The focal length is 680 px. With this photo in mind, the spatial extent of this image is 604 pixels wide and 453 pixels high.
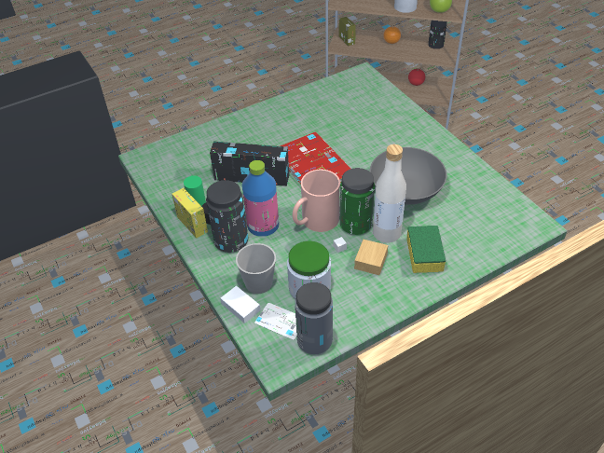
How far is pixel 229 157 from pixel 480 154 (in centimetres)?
160.2

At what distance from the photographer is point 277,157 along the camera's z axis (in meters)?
1.480

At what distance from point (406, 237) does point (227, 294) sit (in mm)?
393

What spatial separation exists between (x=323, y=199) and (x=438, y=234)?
246 mm

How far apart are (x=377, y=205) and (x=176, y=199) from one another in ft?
1.376

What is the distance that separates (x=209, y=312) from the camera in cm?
230.6

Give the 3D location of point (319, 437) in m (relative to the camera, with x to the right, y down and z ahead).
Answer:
(0.051, 0.620, 1.989)

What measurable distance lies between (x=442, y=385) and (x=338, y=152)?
908 millimetres

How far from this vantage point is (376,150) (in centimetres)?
161.6

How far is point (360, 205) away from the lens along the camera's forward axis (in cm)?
136.2

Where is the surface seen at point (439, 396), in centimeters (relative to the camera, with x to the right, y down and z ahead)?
(16.4, 20.3, 80.5)

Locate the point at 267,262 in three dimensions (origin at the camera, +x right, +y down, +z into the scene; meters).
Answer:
(-0.069, 0.071, 1.343)

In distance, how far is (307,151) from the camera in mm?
1602

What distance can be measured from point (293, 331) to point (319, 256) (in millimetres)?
149

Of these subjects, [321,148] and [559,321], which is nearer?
[559,321]

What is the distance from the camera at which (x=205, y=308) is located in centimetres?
232.0

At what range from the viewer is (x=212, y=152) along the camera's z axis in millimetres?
1497

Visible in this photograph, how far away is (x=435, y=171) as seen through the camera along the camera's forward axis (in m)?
1.513

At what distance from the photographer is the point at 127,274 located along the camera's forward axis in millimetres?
2431
